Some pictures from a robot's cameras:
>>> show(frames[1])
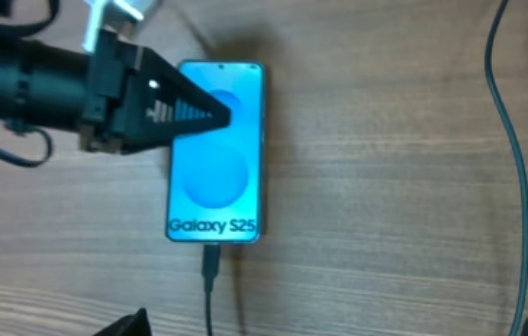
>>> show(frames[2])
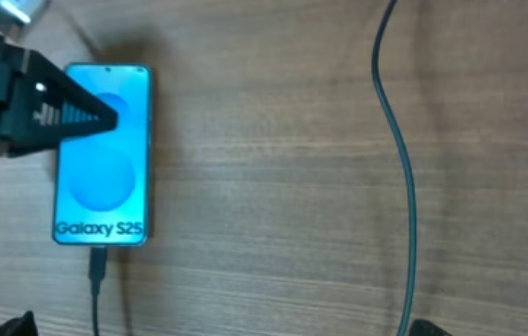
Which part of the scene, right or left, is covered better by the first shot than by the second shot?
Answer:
left
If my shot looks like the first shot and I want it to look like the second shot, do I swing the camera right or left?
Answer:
right
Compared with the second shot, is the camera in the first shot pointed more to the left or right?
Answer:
left
